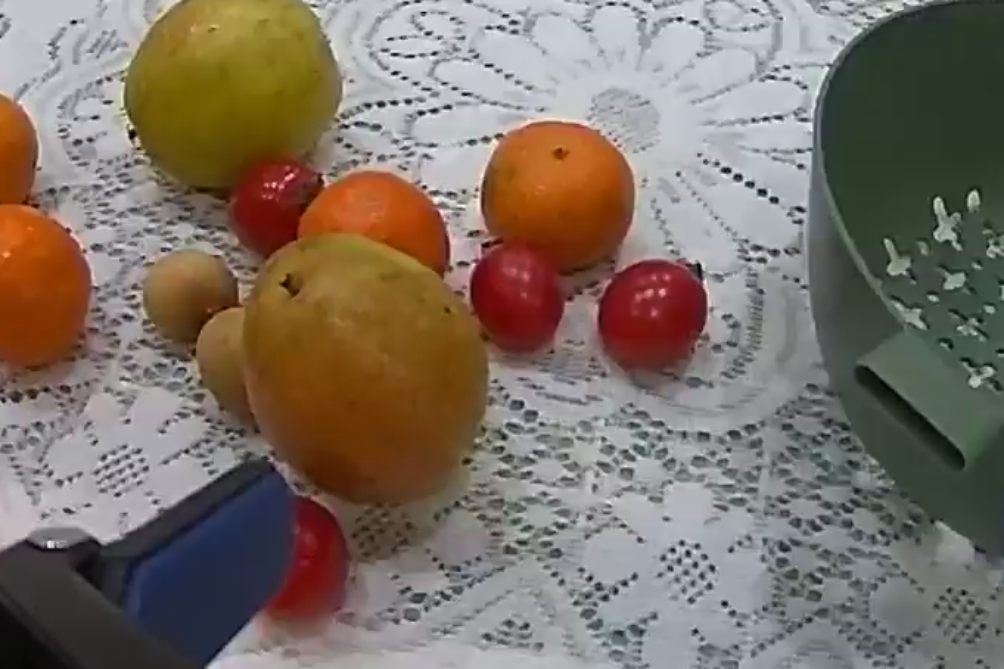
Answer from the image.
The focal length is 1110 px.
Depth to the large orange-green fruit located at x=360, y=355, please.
Somewhere near 24.0 centimeters.

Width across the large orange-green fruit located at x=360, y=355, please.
Close to 5.8 centimeters.

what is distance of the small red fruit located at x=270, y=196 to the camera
Depth: 32.0 centimeters.

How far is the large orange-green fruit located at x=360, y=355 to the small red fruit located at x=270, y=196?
approx 10.1 centimeters

